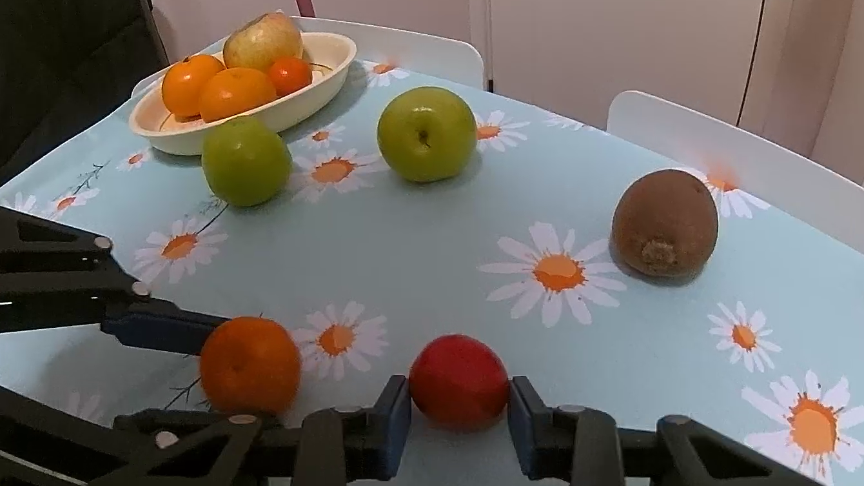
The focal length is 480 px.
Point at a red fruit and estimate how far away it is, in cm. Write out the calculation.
Position in the image: (458, 391)
Edges: (437, 424), (483, 343)
Span in pixels = sqrt((483 - 437)**2 + (424 - 343)**2) = 93 px
True span ~ 2.8 cm
Distance = focal length * true span / span in pixels = 480 * 2.8 / 93 = 14.5 cm
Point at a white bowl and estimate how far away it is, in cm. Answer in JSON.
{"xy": [313, 96], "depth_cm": 30.5}
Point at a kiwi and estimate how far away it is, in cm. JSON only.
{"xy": [664, 233], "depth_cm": 18.8}
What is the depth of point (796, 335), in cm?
17.8
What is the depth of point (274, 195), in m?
0.27
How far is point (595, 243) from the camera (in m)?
0.23
